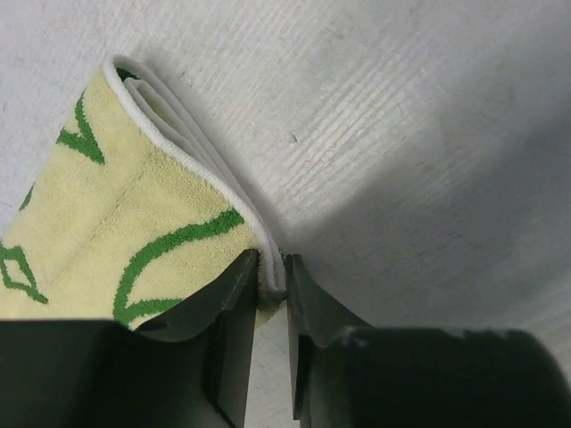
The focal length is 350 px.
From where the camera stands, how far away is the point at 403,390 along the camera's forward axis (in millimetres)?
29

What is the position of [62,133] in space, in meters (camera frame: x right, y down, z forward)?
(-0.096, -0.037, 0.151)

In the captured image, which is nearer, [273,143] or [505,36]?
[505,36]

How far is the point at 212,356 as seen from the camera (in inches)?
2.43

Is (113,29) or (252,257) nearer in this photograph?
(252,257)

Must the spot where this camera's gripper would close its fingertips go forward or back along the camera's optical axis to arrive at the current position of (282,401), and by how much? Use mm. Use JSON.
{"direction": "forward", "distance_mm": 31}

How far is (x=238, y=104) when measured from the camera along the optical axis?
0.14m

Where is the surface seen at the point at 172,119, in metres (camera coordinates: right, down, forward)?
(-0.044, -0.039, 0.139)

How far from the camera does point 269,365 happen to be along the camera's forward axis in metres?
0.18

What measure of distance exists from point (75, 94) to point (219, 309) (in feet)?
0.51

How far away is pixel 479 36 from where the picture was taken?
104 mm

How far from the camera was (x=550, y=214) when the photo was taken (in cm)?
11.1

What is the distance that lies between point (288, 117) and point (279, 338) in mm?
102

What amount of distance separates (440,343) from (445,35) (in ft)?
0.36

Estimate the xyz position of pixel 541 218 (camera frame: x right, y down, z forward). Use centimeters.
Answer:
(8.3, 0.0, 11.2)

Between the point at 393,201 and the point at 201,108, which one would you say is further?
the point at 201,108

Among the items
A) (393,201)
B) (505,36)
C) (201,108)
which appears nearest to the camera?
(505,36)

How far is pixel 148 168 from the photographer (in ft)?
0.46

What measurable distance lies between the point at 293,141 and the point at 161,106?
5.4 centimetres

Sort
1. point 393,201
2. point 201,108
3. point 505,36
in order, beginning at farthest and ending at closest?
point 201,108 → point 393,201 → point 505,36

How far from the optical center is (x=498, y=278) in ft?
0.40

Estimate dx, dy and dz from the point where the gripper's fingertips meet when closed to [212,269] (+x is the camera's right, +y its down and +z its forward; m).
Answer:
(-0.026, 0.005, 0.003)

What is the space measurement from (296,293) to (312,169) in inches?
2.26

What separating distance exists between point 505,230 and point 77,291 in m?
0.20

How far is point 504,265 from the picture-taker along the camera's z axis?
12.0cm

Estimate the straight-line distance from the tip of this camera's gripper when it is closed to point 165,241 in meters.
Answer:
0.05

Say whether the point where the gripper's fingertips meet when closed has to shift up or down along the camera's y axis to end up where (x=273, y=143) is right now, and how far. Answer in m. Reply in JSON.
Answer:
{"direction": "up", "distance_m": 0.047}
